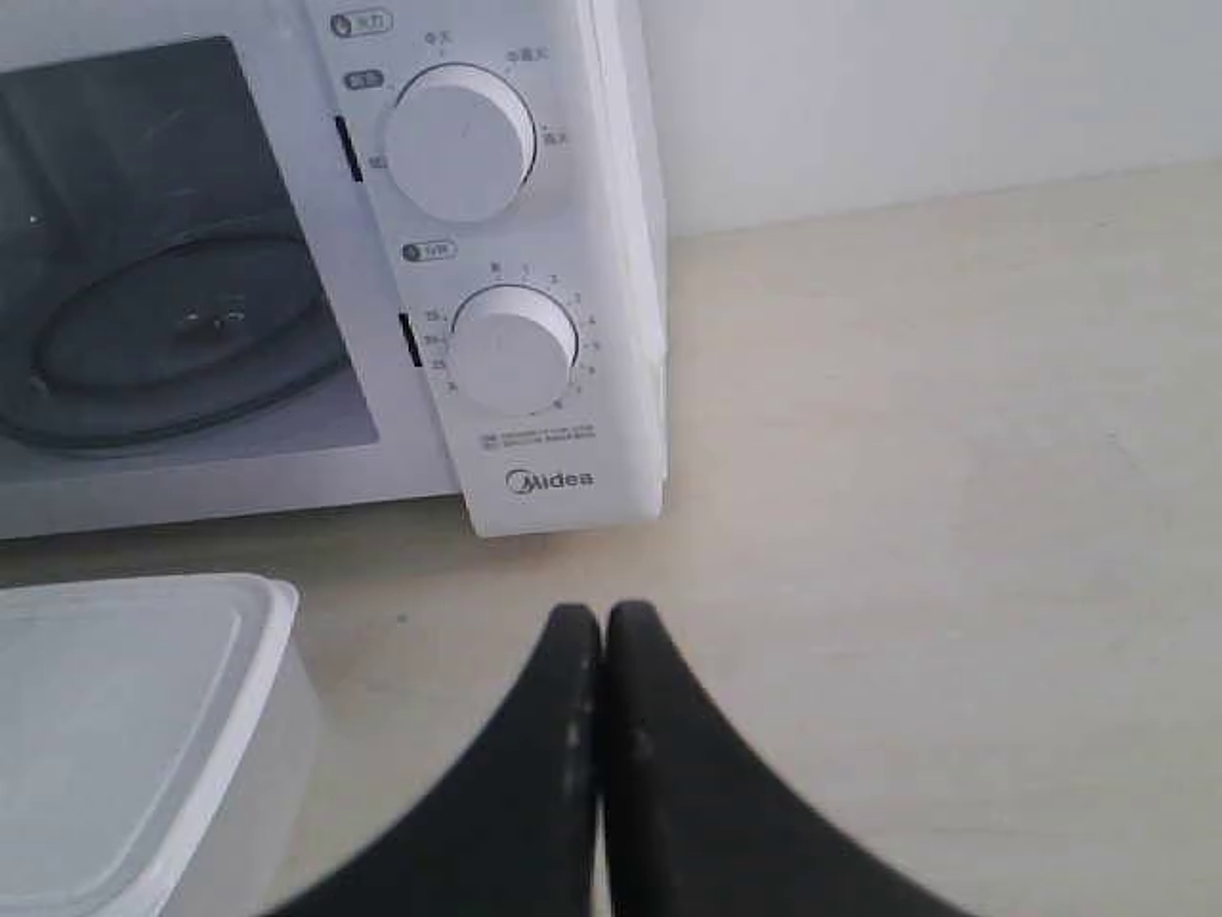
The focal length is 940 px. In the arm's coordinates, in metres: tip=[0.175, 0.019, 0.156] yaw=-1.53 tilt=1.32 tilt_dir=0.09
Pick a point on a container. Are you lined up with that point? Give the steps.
Container: pixel (115, 734)
Spot straight below the gripper: below the image
Gap right in the image ≈ -0.176 m
Gap up in the image ≈ 0.105 m
Image right, in the arm's axes = (cos(yaw), sin(yaw)) = (cos(-1.53), sin(-1.53)) = (0.041, -0.999)
Image up, in the arm's axes = (-sin(yaw), cos(yaw)) = (0.999, 0.041)
Move = gap right × image right + gap up × image up = -0.176 × (0.041, -0.999) + 0.105 × (0.999, 0.041) = (0.098, 0.180) m
New position = tip + move = (0.175, 0.019) + (0.098, 0.180) = (0.273, 0.199) m
Distance to move = √(0.098² + 0.180²) = 0.205 m
Lined up (within 0.02 m)? 0.205 ≥ 0.02, so no
